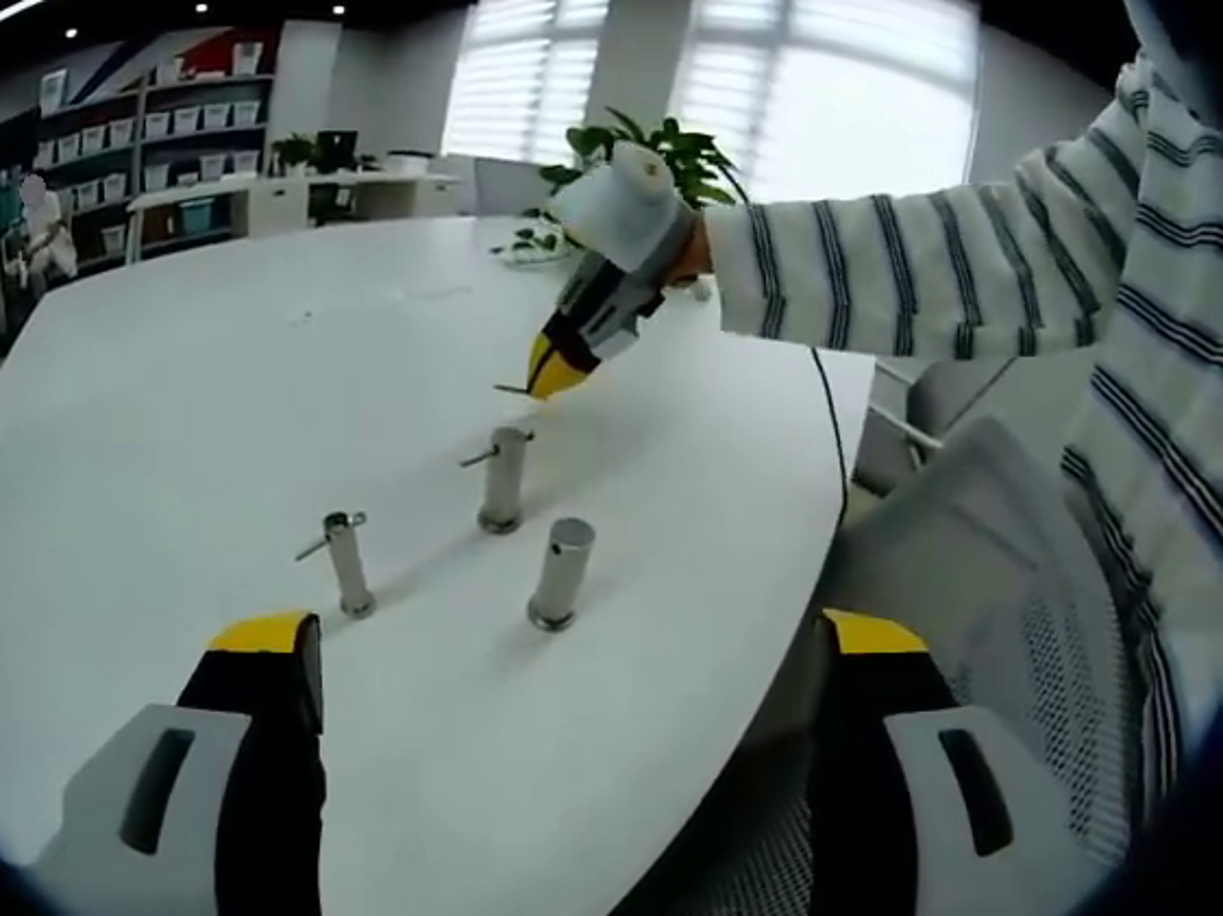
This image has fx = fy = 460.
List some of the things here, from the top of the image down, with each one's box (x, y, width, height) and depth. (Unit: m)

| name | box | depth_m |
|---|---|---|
| white storage bin | [233, 150, 28, 24] | 3.434 |
| white storage bin | [200, 154, 26, 27] | 3.185 |
| silver metal cylinder | [479, 426, 54, 109] | 0.269 |
| silver metal cylinder | [322, 511, 54, 107] | 0.198 |
| silver metal cylinder | [527, 518, 69, 115] | 0.195 |

